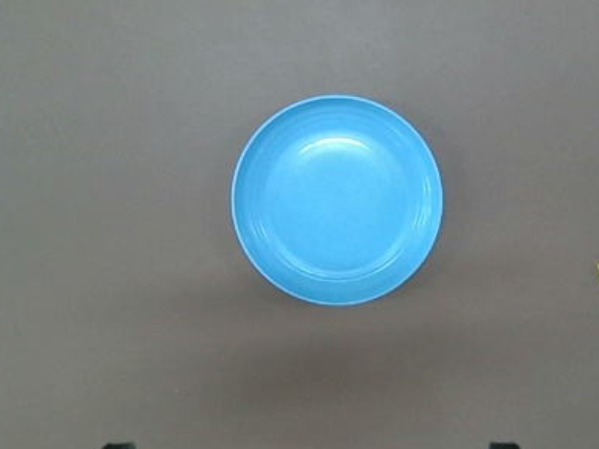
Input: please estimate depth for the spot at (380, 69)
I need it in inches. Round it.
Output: 22 inches
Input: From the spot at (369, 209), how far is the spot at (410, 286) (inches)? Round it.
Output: 4 inches
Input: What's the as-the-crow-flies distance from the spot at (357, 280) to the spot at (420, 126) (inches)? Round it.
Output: 6 inches
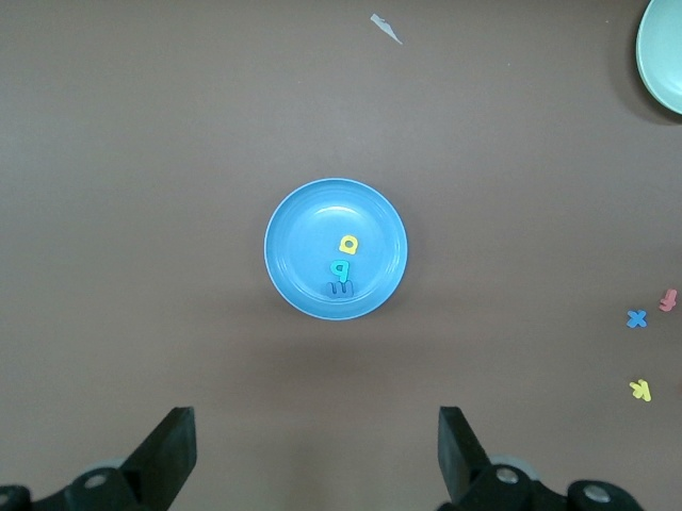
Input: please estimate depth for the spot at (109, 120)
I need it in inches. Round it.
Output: 23 inches
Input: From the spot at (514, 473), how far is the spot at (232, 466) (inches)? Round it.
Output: 25 inches
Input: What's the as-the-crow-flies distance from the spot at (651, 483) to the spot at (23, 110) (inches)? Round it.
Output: 43 inches
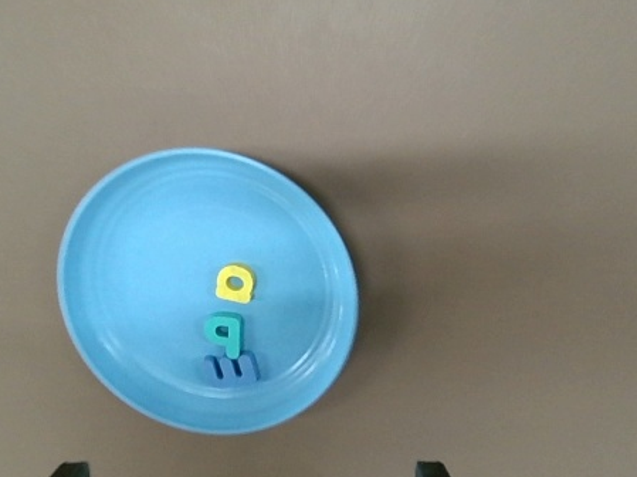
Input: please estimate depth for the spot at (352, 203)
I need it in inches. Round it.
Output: 14 inches
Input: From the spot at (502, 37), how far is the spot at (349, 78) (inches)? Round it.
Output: 3 inches
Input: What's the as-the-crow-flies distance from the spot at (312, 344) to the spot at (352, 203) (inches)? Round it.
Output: 4 inches
